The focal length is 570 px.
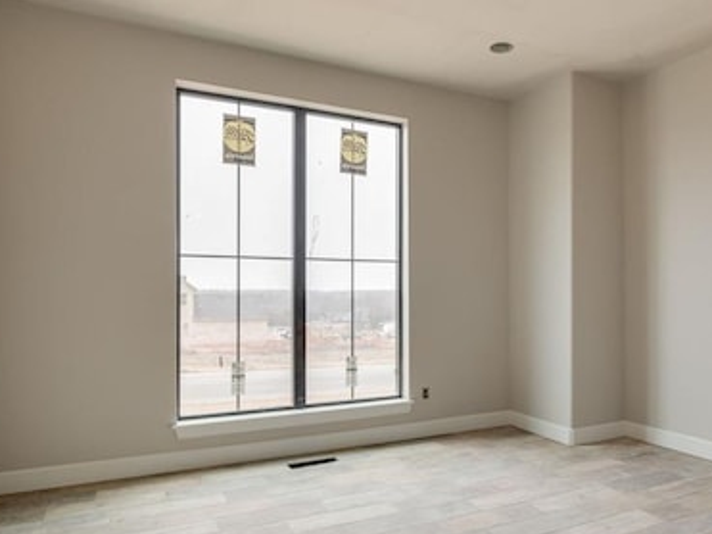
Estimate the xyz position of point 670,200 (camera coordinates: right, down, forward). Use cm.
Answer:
(245, -51, 412)

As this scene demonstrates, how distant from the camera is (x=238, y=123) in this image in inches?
175

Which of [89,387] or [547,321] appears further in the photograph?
[547,321]

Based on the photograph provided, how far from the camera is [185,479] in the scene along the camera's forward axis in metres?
3.84

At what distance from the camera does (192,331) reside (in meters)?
4.23

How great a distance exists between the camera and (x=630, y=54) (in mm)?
4041

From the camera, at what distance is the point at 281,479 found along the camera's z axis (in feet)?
12.4

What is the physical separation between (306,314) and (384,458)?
4.17 feet

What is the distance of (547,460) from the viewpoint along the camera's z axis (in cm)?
392

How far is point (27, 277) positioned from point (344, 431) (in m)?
2.36

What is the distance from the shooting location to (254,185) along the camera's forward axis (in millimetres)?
4472

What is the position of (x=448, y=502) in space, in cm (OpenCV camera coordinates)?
(55, 138, 321)

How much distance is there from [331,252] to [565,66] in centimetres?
239

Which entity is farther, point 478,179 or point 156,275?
point 478,179

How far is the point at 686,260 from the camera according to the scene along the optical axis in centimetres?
397

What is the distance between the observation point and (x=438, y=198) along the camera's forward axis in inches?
193

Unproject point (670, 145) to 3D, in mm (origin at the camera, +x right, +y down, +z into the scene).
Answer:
(2448, -946, 4129)

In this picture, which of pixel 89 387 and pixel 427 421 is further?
pixel 427 421

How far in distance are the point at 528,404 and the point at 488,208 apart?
1.80 m

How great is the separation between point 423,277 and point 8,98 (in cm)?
305

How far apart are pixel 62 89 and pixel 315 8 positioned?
1.67 m
